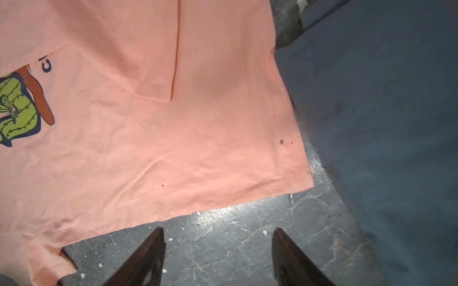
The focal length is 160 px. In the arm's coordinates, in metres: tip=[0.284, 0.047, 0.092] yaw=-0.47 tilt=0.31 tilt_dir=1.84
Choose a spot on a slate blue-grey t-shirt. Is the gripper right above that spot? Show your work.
Slate blue-grey t-shirt: pixel (384, 99)
Going straight down, the gripper lands at: (233, 174)
Offset right in the picture ≈ 0.104 m
Offset up in the picture ≈ 0.073 m
Picture right, in the arm's axes = (cos(yaw), sin(yaw)) = (cos(-0.47), sin(-0.47)) = (0.892, -0.453)
Picture up, in the arm's axes = (-sin(yaw), cos(yaw)) = (0.453, 0.892)
Move = offset right × picture right + offset up × picture up = 0.104 × (0.892, -0.453) + 0.073 × (0.453, 0.892) = (0.126, 0.018) m
Target = tip + move = (0.284, 0.047) + (0.126, 0.018) = (0.410, 0.065) m
Length of the move = √(0.126² + 0.018²) = 0.127 m
Lined up (within 0.02 m)? 0.127 ≥ 0.02, so no
